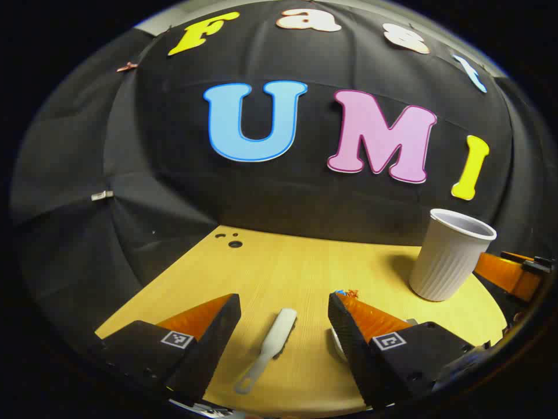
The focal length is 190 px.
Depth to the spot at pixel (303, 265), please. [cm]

55.2 cm

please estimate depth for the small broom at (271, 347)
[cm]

23.8 cm

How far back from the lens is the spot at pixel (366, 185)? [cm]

57.1 cm

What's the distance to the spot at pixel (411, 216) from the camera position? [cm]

56.6 cm

